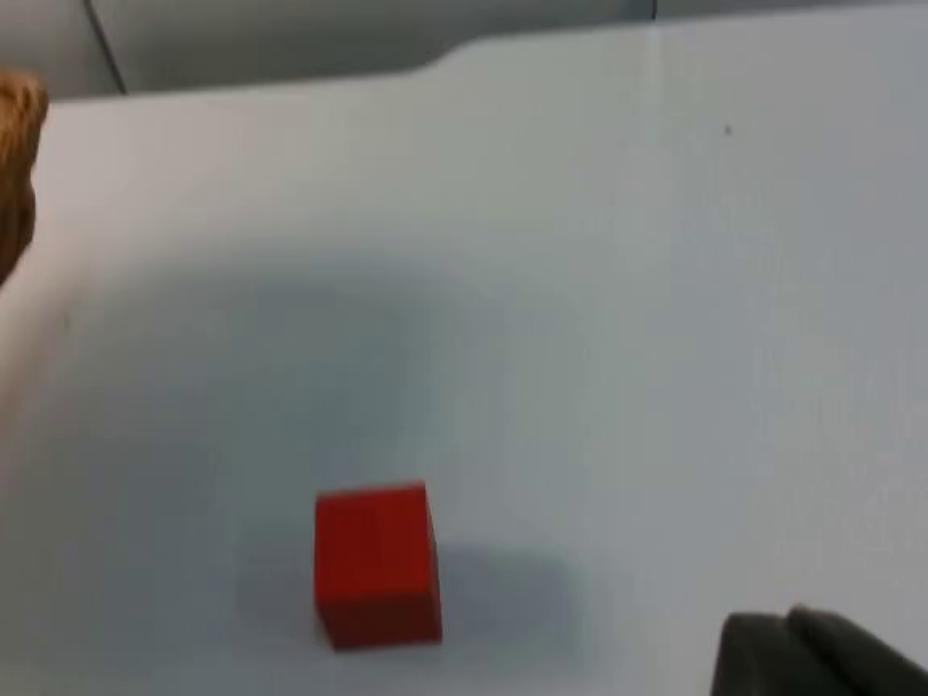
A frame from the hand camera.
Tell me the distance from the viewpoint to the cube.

403 mm

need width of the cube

51 mm

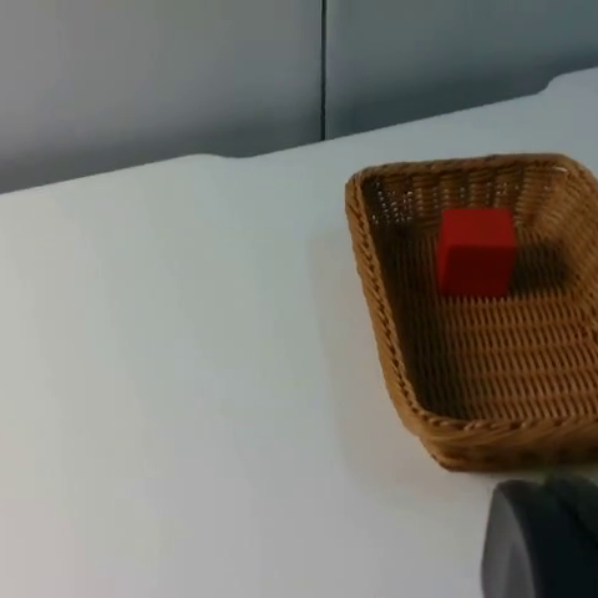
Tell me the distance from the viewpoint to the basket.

518 mm

